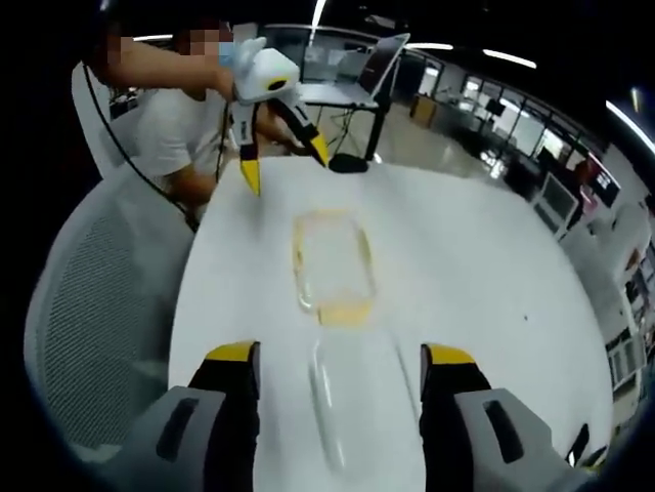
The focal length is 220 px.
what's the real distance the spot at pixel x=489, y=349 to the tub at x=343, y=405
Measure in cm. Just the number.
23.6

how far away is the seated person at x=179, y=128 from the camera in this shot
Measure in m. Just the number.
0.437

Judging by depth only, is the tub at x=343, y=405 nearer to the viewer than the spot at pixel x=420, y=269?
yes

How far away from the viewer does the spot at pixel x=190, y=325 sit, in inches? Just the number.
8.4

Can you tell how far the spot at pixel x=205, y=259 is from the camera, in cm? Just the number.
27.9

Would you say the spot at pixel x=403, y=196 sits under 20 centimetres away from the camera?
no

